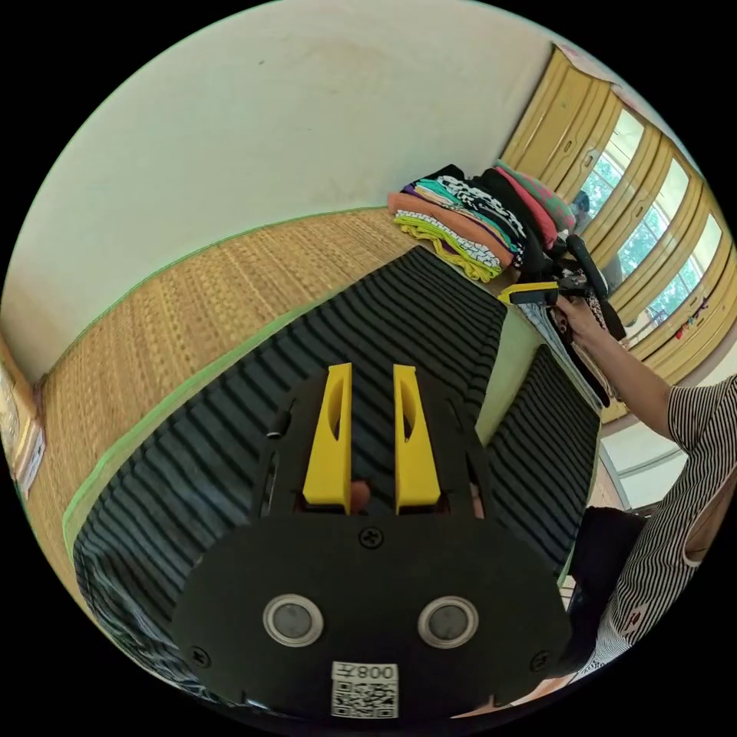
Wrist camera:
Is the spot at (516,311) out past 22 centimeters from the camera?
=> yes
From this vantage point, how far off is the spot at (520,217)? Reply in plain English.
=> Roughly 46.0 centimeters.
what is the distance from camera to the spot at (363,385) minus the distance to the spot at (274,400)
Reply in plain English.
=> The spot at (363,385) is 3.4 centimeters farther back.
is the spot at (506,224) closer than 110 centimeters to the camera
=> yes
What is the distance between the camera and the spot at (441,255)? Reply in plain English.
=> Somewhere near 50.9 centimeters.
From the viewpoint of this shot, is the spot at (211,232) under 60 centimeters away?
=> yes
